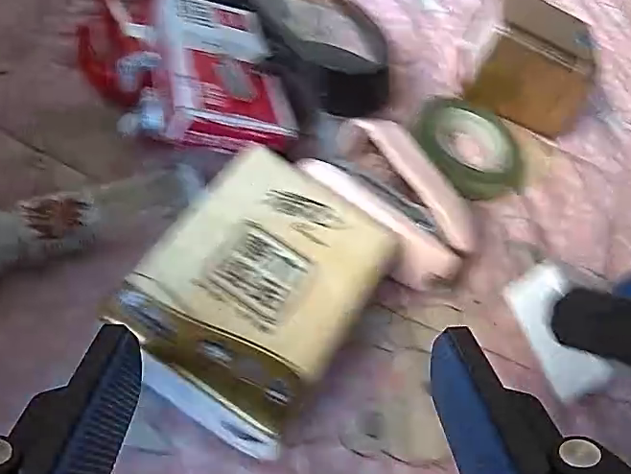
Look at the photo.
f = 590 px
For a 2 centimetres opening, is the tissue pack at (261,290) narrow enough? Return a boolean.
False
How far is the tissue pack at (261,290) from where the picture was taken in cm? Leave out the unit.
14.9
